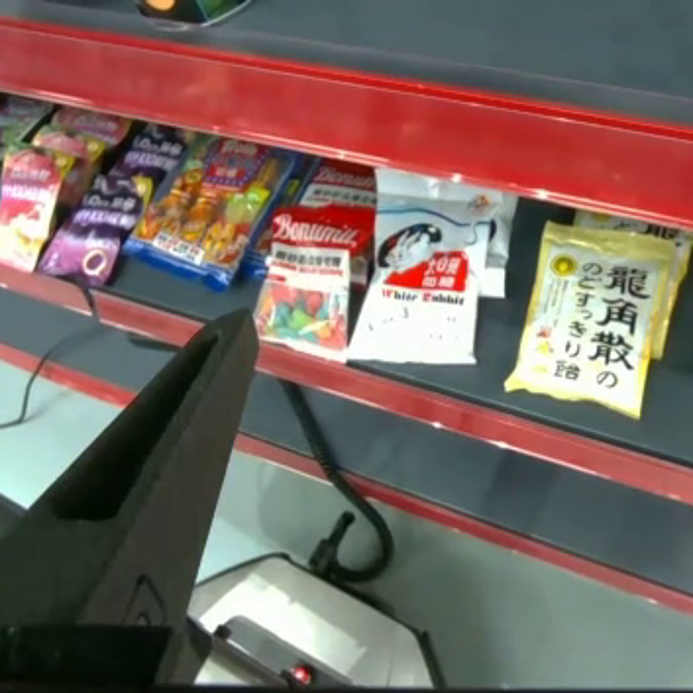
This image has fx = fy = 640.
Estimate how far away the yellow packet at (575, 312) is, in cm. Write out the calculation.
Real size ≈ 12.5 cm
Edge pixels: (530, 301), (652, 331)
Size in the image = √((652 - 530)² + (331 - 301)²) = 126 px
Distance = focal length · real size / size in the image = 640 · 12.5 / 126 = 63.5 cm
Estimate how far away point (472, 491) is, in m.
1.03
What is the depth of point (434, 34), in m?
0.27
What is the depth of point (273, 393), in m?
1.15
